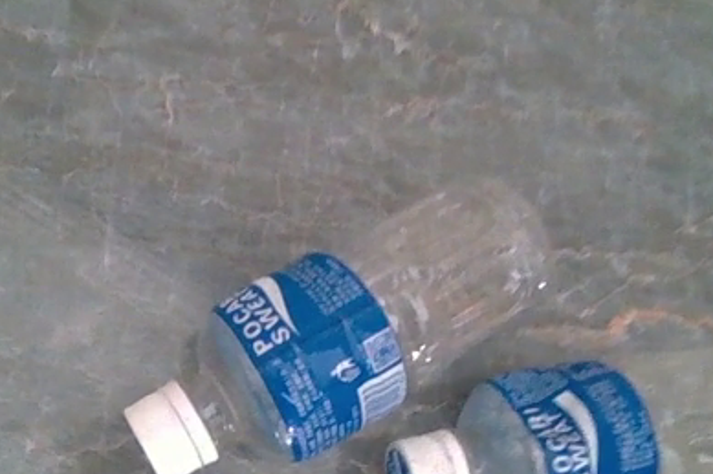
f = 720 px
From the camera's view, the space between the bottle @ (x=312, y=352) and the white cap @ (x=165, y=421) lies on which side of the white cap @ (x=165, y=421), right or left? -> right
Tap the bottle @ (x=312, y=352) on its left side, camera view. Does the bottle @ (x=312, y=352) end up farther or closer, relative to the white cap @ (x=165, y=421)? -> farther
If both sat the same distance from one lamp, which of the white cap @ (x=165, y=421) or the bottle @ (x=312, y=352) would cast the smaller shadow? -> the white cap
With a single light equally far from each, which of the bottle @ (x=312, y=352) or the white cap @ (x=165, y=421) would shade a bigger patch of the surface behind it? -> the bottle
